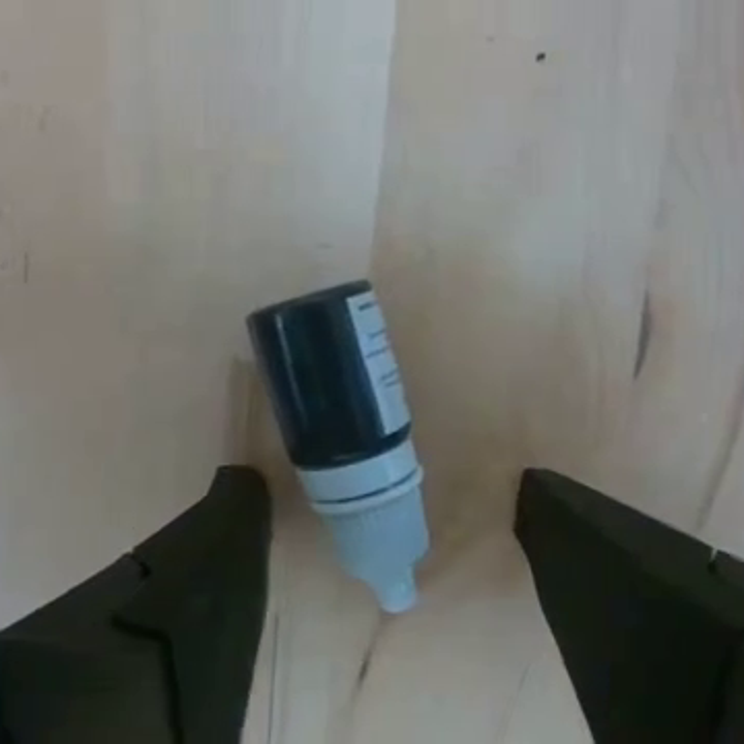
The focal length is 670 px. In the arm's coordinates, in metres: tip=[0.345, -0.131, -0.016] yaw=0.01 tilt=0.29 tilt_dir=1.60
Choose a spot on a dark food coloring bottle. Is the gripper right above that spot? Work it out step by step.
Dark food coloring bottle: at (337, 414)
Going straight down, the gripper lands at: (400, 492)
Error right in the picture ≈ -0.010 m
Error up in the picture ≈ 0.015 m
Picture right, in the arm's axes = (cos(yaw), sin(yaw)) = (cos(0.01), sin(0.01)) = (1.000, 0.010)
Picture up, in the arm's axes = (-sin(yaw), cos(yaw)) = (-0.010, 1.000)
Move = error right × picture right + error up × picture up = -0.010 × (1.000, 0.010) + 0.015 × (-0.010, 1.000) = (-0.010, 0.015) m
New position = tip + move = (0.345, -0.131) + (-0.010, 0.015) = (0.335, -0.116) m
Length of the move = √((-0.010)² + 0.015²) = 0.018 m
Lined up (within 0.02 m)? 0.018 < 0.02, so yes
